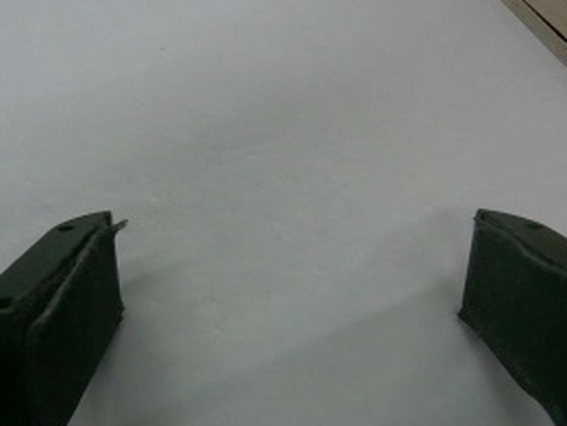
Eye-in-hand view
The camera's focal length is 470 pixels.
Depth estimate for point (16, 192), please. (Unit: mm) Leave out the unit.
114
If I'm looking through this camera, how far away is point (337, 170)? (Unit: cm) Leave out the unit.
12.2
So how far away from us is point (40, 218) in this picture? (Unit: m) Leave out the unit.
0.111
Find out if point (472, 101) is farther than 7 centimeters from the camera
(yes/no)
yes
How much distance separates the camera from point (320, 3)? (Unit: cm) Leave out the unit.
15.1
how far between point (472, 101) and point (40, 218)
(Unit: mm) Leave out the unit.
120
